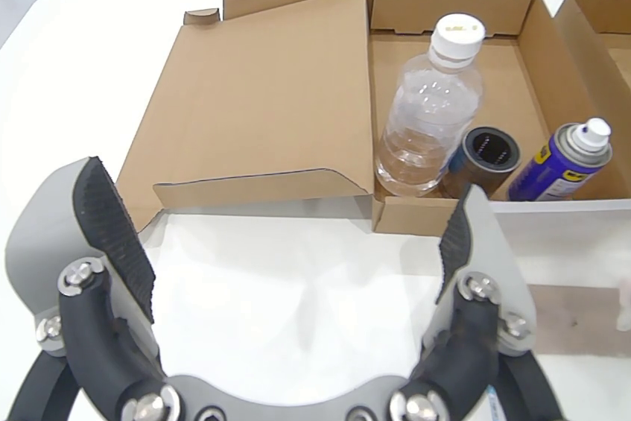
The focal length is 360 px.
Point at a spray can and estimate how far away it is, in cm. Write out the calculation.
Position in the image: (576, 152)
Edge pixels: (543, 147), (582, 185)
Size in pixels = √((582 − 543)² + (185 − 147)²) = 54 px
Actual size ≈ 4.4 cm
Depth = focal length × actual size ÷ size in pixels = 360 × 4.4 ÷ 54 = 29.3 cm
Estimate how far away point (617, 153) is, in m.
0.367
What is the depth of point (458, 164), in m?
0.318
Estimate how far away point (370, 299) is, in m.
0.316
